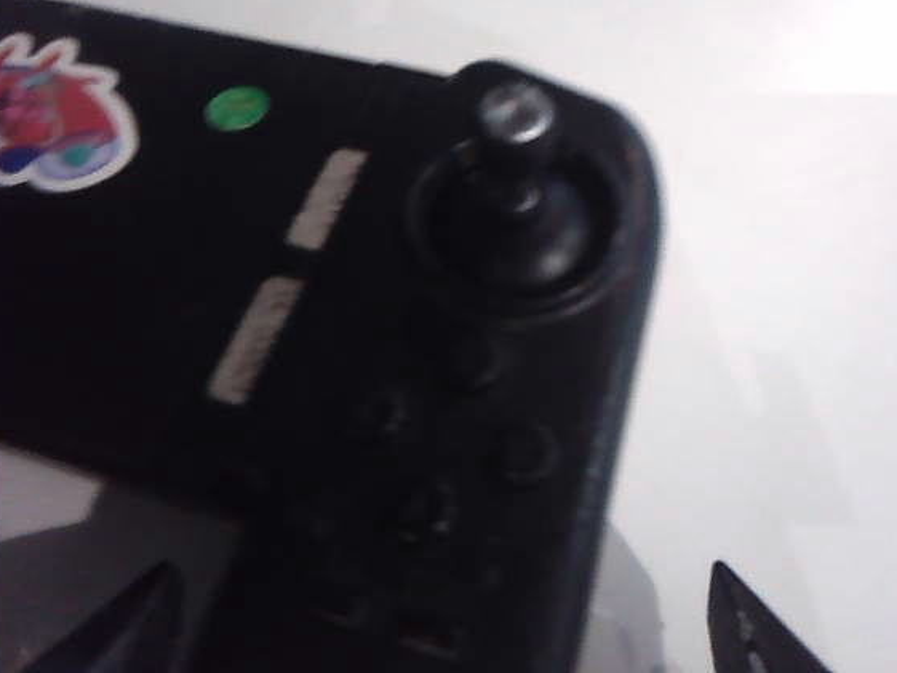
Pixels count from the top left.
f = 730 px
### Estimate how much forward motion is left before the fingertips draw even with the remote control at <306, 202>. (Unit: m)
Approx. 0.033 m.

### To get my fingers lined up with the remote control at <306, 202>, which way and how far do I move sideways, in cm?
Left: 2.1 cm.

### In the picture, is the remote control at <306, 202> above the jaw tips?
Yes.

